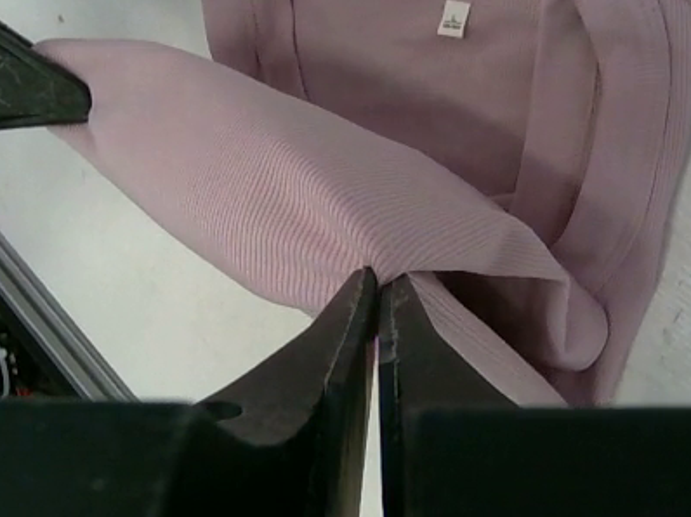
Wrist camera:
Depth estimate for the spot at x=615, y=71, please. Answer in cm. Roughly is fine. Estimated at 22 cm.
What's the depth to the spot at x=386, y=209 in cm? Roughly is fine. Around 16 cm.
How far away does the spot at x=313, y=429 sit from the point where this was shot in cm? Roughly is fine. Somewhere near 7 cm.
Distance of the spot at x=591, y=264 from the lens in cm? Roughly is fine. Looks like 25 cm.
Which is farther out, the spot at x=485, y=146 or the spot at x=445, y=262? The spot at x=485, y=146.
